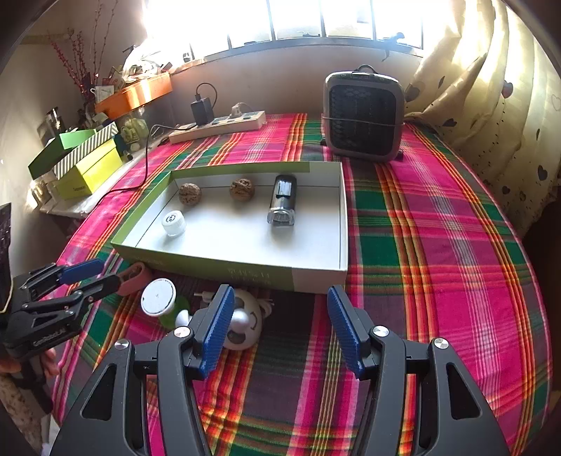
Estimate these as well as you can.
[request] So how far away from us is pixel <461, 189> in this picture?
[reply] 231 millimeters.
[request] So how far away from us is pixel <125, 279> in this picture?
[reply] 182 millimeters.
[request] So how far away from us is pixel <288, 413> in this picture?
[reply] 106 millimeters.
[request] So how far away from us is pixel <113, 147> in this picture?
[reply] 437 millimeters.
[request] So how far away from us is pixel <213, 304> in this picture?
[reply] 96 millimeters.
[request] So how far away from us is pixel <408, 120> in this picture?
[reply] 423 millimeters.
